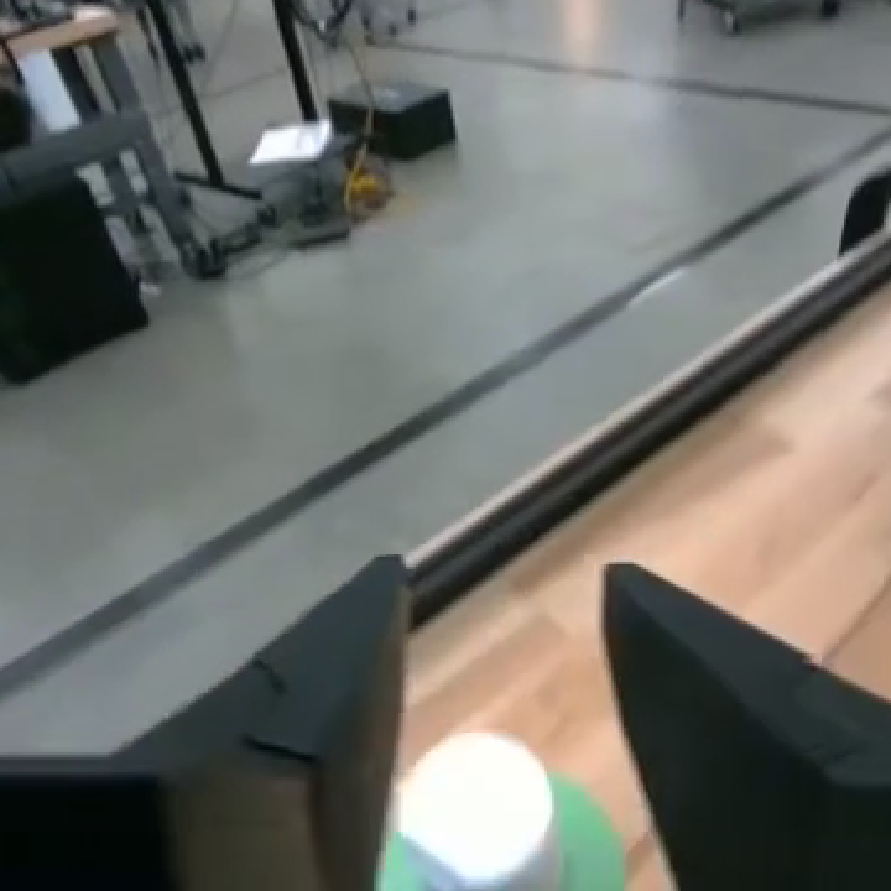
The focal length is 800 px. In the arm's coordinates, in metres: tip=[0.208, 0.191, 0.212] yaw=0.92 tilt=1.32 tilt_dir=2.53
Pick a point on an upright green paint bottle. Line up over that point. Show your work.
Upright green paint bottle: pixel (478, 820)
Going straight down, the gripper lands at: (536, 789)
Offset right in the picture ≈ -0.010 m
Offset up in the picture ≈ -0.005 m
Picture right, in the arm's axes = (cos(yaw), sin(yaw)) = (cos(0.92), sin(0.92)) = (0.606, 0.796)
Picture up, in the arm's axes = (-sin(yaw), cos(yaw)) = (-0.796, 0.606)
Move = offset right × picture right + offset up × picture up = -0.010 × (0.606, 0.796) + (-0.005) × (-0.796, 0.606) = (-0.002, -0.011) m
New position = tip + move = (0.208, 0.191) + (-0.002, -0.011) = (0.206, 0.180) m
Distance to move = √((-0.002)² + (-0.011)²) = 0.011 m
Lined up already (within 0.02 m)? 0.011 < 0.02, so yes
